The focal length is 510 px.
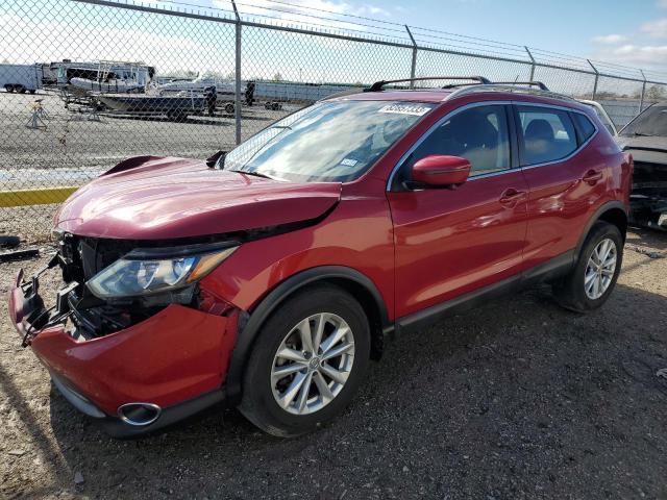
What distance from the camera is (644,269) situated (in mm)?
5754

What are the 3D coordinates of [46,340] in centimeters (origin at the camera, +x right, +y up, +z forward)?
(-129, -41, 228)

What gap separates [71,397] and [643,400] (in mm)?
3217

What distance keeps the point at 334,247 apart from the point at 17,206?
5.17 m

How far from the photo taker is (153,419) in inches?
84.4

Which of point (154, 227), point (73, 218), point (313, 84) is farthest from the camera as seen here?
point (313, 84)

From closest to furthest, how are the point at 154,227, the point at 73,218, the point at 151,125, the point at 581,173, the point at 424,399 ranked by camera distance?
the point at 154,227, the point at 73,218, the point at 424,399, the point at 581,173, the point at 151,125

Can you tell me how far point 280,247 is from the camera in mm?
2293

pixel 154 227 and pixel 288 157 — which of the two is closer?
pixel 154 227

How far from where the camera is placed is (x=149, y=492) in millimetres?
2252

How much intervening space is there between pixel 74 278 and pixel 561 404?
2.80 m

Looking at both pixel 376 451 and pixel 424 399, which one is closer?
pixel 376 451

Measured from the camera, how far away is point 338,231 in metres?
2.48

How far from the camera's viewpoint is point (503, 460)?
8.28 ft

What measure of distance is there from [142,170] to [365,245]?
1720 millimetres

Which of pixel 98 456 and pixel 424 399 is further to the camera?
pixel 424 399

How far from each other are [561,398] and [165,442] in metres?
2.30

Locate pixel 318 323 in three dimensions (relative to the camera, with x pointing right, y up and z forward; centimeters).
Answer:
(-7, -36, 251)

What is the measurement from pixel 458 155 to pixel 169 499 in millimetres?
2417

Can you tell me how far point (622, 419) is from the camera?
2922mm

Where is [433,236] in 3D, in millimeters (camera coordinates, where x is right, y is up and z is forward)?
(568, 74, 2898)

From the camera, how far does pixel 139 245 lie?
7.10 feet

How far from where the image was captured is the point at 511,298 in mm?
4656
